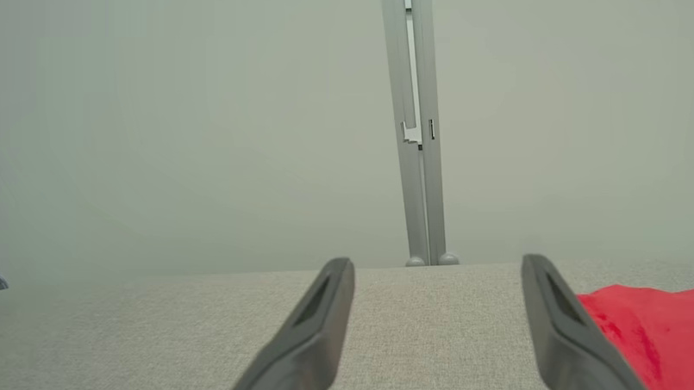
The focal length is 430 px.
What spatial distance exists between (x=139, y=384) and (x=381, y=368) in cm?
20.5

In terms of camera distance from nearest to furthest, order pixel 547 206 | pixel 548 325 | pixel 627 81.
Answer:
pixel 548 325 → pixel 627 81 → pixel 547 206

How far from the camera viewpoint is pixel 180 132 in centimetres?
87.4

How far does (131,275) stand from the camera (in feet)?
3.288

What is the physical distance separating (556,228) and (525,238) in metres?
0.060

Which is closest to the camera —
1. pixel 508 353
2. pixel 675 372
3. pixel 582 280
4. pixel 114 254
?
pixel 675 372

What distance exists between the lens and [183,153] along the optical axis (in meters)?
0.886

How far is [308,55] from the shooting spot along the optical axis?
773 mm

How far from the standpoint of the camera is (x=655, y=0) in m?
0.608

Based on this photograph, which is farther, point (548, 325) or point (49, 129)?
point (49, 129)

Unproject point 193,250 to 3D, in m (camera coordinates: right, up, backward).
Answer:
(-0.315, -0.120, -0.949)

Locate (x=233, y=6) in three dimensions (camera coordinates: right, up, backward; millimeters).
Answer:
(-184, 313, -780)

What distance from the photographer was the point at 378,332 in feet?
1.255

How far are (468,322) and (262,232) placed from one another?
594 millimetres

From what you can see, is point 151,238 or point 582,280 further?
point 151,238

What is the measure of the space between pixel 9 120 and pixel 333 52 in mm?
677

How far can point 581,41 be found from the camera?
0.654 metres

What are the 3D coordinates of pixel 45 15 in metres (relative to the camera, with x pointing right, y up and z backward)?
(-0.529, 0.317, -0.867)

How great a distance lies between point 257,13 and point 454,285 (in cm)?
57.7

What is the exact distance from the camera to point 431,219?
2.649 ft

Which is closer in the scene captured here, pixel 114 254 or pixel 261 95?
pixel 261 95

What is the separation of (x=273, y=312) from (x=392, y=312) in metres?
0.127

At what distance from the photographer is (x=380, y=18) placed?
72.5cm
